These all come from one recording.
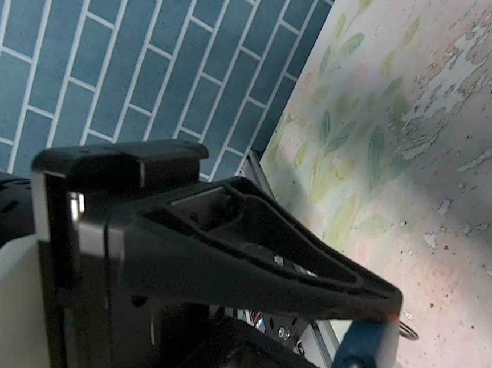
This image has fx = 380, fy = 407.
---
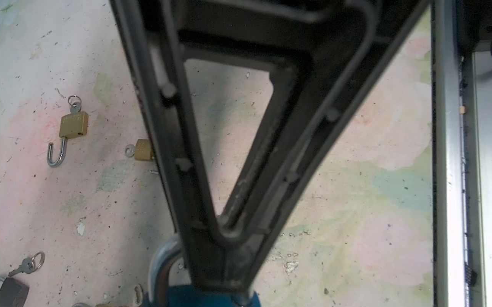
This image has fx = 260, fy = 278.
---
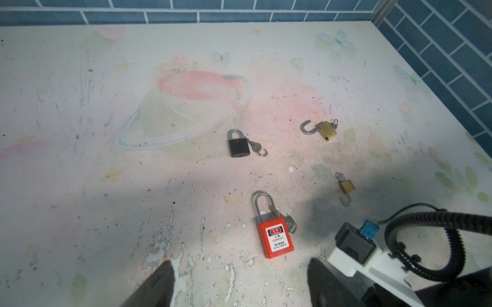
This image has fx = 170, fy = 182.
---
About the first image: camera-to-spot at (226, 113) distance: 70 cm
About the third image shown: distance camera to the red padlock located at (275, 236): 24 cm
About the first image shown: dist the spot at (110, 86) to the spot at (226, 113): 18 cm
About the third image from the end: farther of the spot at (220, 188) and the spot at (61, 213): The spot at (220, 188)
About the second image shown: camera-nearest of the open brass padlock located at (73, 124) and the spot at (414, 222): The spot at (414, 222)
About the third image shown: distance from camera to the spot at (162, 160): 28 cm
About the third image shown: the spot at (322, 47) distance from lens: 48 cm
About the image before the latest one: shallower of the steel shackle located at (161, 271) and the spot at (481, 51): The steel shackle located at (161, 271)
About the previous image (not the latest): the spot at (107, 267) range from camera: 22 cm
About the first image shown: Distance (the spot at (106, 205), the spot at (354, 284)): 7 cm
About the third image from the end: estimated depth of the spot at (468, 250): 23 cm
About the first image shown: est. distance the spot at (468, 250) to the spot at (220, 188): 18 cm
